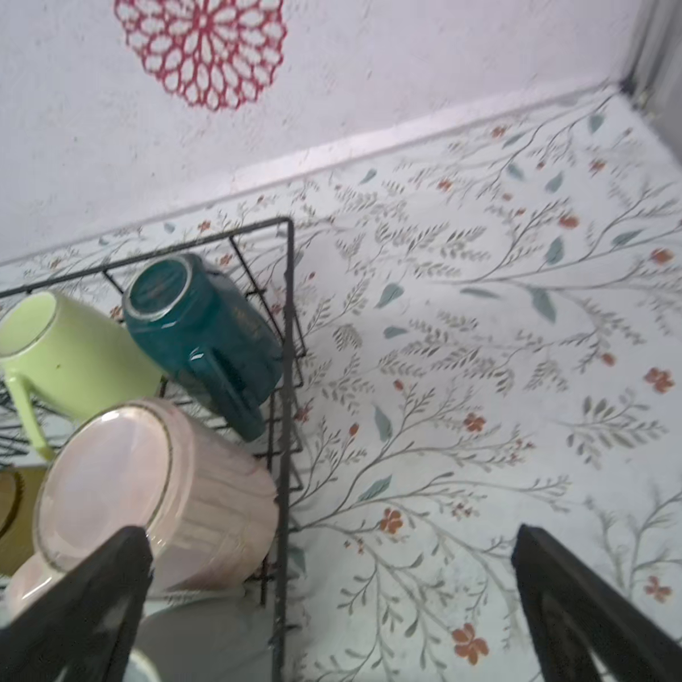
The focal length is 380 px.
the pink mug near (170, 490) forward offset from the jaw tips along the gripper's axis - 2.5 in
the pink mug near (170, 490) left or right of hand - Left
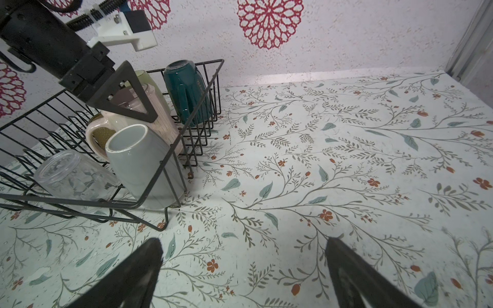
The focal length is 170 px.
the grey mug near (144, 165) forward offset from the jaw tips along the gripper's axis - 4.8 in
the grey mug near (144, 165) left or right of hand - Left
